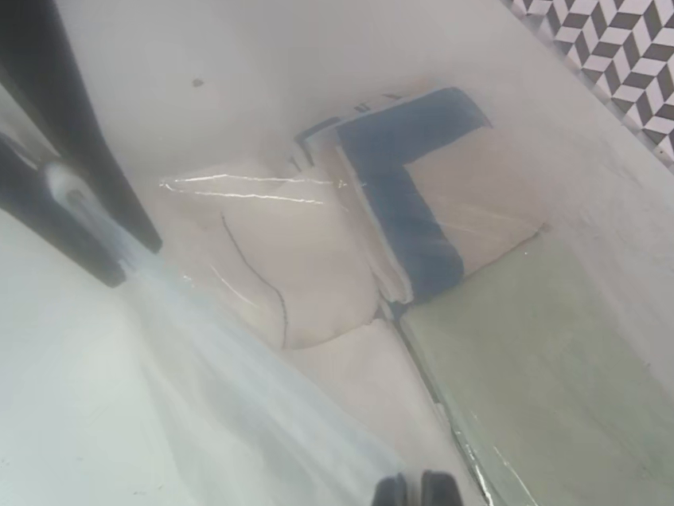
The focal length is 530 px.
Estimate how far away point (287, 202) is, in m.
0.456
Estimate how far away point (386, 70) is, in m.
0.574
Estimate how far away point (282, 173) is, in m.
0.470
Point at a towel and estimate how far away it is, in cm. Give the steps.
Position in the image: (436, 200)
Edges: (384, 105), (473, 272)
Size in the image = sqrt((473 - 384)**2 + (272 - 105)**2) = 189 px
True size ~ 17.6 cm
Depth = focal length * true size / size in the image = 530 * 17.6 / 189 = 49.4 cm
